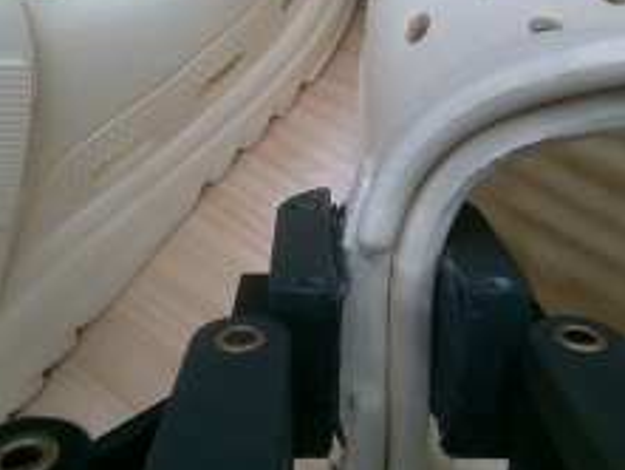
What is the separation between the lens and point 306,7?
18.9cm

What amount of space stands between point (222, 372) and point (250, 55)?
132 millimetres

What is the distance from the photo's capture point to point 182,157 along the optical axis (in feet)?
0.593

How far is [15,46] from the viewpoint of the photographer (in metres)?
0.126

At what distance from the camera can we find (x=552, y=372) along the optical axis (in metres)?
0.064

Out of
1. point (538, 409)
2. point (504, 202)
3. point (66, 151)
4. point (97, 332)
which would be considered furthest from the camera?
point (97, 332)

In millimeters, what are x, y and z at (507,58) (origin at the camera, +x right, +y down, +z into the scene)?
(26, -24, 80)

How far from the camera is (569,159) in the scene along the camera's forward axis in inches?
6.37

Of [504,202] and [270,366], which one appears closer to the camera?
[270,366]

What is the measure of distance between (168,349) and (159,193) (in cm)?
4.7

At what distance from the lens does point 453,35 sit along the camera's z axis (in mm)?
108

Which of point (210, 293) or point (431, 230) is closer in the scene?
point (431, 230)

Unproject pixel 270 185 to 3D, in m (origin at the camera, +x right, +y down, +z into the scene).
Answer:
(-0.013, -0.016, 0.198)

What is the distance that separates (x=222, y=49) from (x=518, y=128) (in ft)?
0.362

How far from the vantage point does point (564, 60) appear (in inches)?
2.95

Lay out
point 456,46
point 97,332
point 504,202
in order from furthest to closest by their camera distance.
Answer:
1. point 97,332
2. point 504,202
3. point 456,46

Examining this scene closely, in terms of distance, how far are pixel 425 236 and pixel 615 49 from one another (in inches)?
1.32

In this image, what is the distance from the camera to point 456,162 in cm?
8.3

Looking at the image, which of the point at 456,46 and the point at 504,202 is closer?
the point at 456,46

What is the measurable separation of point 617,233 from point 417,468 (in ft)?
0.319

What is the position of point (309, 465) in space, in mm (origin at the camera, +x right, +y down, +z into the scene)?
(-1, 61, 167)

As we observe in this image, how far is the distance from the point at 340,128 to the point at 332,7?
39mm

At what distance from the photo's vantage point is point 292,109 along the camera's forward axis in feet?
0.677
